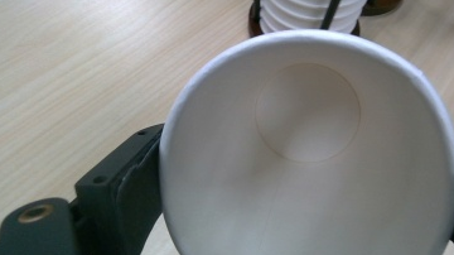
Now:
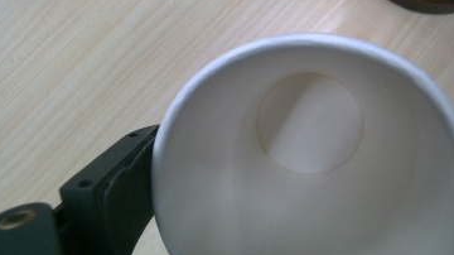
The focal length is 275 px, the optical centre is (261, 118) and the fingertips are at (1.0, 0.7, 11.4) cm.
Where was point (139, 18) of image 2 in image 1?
[72, 65]
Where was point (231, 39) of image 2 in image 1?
[156, 78]
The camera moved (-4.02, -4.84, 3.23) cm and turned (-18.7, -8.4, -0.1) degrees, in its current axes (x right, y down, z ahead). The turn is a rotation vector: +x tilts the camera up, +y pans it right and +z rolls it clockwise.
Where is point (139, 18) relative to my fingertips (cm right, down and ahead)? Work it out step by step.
Match in image 1: (72, 65)
Lens distortion: small
Without the rotation = (72, 65) rotated by (18.7, 8.4, 0.1) degrees = (108, -29)
Parallax in y = -29 - 18 = -47 px
Pixels from centre = -29 - 118 = -147 px
Depth = (focal length * move down - pixels from centre * move ahead) / parallax = (275 * (-4.84) - (-147) * 3.23) / (-47) = (-1331 - (-474.81)) / (-47) = -856.19 / (-47) = 18.2 cm
Right of the camera ≈ -8.2 cm
Down from the camera ≈ -6.7 cm
Offset = (right, down, depth) - fingertips = (-8.2, -6.7, 18.2) - (1.0, 0.7, 11.4) = (-9.2, -7.4, 6.8) cm
Would closing now pinch that exact spot? no
